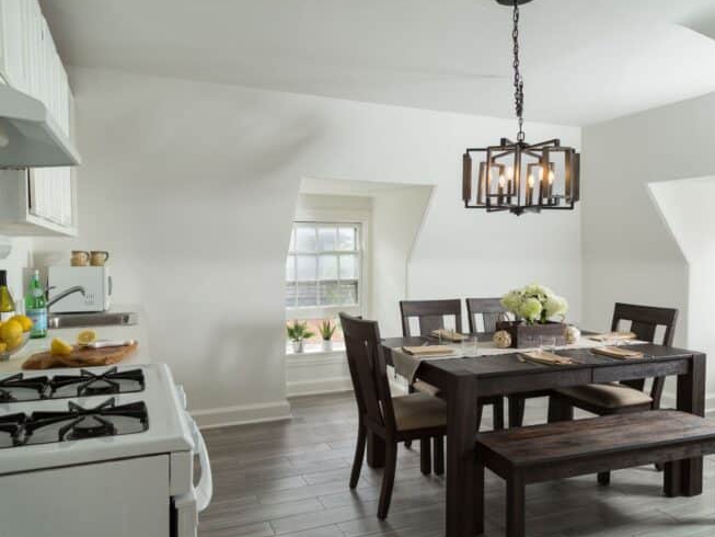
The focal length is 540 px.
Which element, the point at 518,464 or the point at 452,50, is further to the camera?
the point at 452,50

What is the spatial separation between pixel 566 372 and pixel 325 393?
2752 millimetres

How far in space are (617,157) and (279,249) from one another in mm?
3023

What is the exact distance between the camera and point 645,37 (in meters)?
2.89

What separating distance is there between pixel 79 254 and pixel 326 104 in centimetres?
205

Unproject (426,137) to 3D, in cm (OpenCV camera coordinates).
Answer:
(58, -109, 451)

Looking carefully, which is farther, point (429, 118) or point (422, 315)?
point (429, 118)

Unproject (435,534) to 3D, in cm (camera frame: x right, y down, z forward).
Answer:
(36, 123, 251)

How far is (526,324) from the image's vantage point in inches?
123

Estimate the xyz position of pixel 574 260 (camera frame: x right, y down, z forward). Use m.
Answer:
(2.13, -0.08, 5.29)

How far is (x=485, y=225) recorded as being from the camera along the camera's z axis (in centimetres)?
488

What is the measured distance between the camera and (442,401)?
2940 mm

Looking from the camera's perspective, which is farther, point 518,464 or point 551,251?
point 551,251

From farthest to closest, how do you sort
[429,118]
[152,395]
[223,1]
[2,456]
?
1. [429,118]
2. [223,1]
3. [152,395]
4. [2,456]

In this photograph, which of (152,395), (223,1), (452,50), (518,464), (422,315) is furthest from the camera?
(422,315)

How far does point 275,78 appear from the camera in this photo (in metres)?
3.72

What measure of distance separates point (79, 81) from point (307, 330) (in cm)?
276

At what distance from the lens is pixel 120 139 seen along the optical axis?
3.71 m

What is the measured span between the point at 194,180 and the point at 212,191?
0.15 meters

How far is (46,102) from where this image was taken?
251 cm

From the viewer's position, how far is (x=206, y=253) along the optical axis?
13.1 feet

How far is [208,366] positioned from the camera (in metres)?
4.05

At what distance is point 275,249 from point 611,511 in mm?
2793
